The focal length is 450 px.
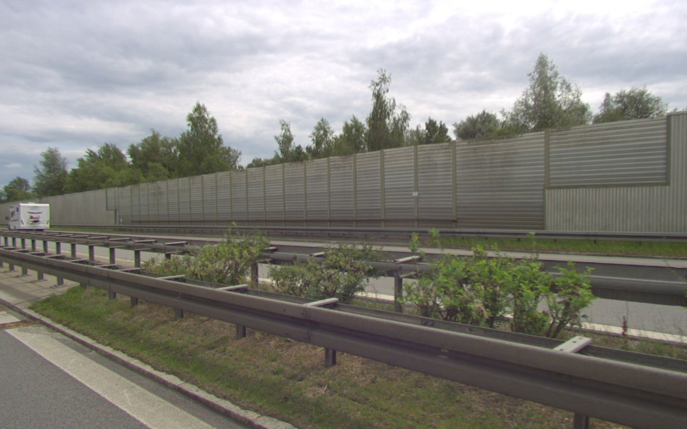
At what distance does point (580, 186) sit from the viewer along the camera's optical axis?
16.8 metres

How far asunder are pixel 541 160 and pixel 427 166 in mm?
5111

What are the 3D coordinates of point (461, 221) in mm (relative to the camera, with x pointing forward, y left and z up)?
(19939, -5293, -299)

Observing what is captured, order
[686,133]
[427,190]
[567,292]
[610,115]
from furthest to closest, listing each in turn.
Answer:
[610,115]
[427,190]
[686,133]
[567,292]

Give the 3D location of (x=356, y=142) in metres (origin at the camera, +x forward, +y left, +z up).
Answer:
(42.87, -1.24, 6.68)

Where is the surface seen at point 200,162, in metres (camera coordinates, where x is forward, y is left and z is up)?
(50.46, 16.11, 5.70)

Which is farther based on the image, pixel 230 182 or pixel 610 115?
pixel 610 115

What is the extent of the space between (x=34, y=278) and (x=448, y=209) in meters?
15.6

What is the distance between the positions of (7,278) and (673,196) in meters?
19.7

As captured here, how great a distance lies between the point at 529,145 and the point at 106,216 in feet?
155

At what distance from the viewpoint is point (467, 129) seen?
7348cm

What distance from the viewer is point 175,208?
38.0 meters

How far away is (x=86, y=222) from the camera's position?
55.4 meters

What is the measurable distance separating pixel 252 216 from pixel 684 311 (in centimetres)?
2857

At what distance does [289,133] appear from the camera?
6116 cm

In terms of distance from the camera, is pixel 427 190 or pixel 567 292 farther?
pixel 427 190

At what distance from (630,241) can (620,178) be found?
2.75 m

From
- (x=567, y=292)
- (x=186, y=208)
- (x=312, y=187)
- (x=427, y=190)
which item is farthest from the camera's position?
(x=186, y=208)

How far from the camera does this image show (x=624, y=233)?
15.8 meters

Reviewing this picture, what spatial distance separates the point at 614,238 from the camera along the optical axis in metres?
14.6

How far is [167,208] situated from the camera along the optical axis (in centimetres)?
3902

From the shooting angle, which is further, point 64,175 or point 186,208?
point 64,175

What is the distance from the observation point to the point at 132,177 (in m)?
54.5
